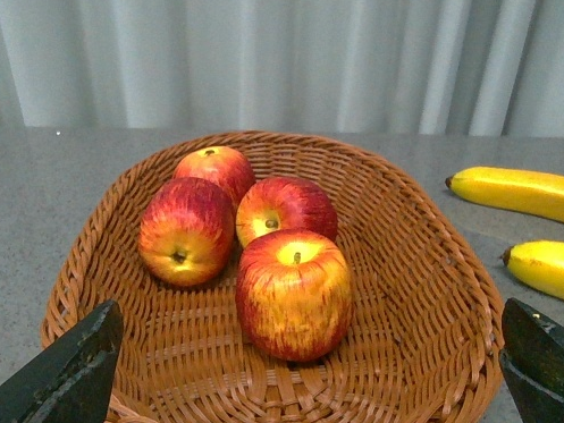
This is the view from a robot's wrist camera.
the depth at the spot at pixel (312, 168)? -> 0.429 meters
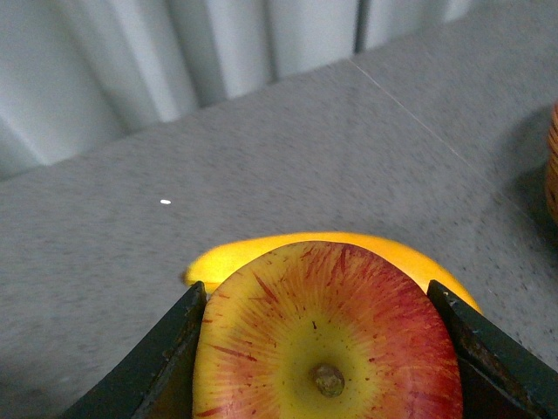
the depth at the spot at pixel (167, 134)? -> 0.337 meters
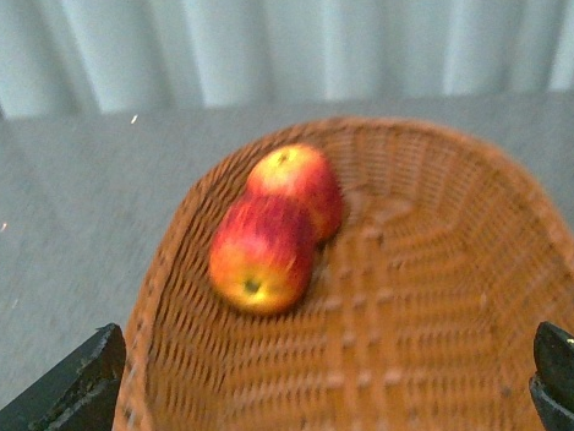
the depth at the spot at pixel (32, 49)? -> 0.648 meters
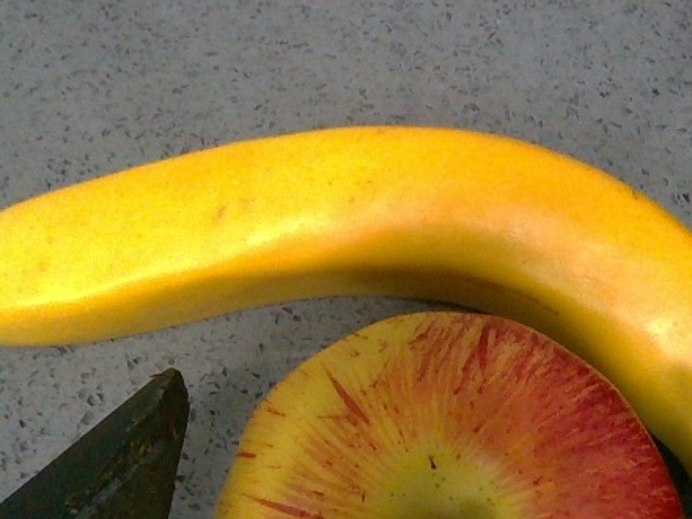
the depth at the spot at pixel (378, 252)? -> 0.131 meters
